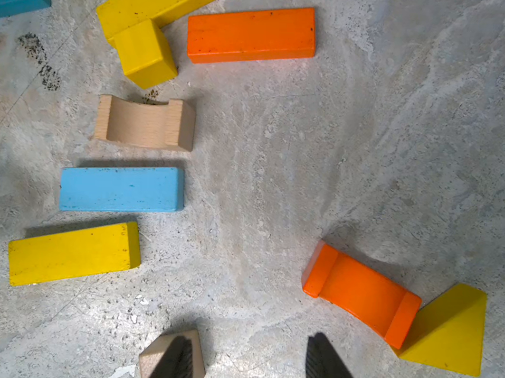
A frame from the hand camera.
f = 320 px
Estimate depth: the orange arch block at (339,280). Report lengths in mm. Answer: About 198 millimetres.
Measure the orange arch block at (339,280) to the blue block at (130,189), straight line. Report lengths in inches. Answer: ~5.8 inches
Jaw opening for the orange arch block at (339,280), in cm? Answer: Maybe 2.9 centimetres.
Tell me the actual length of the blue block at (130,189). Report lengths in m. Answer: Best guess, 0.088 metres.
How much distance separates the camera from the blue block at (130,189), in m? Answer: Roughly 0.221 metres.
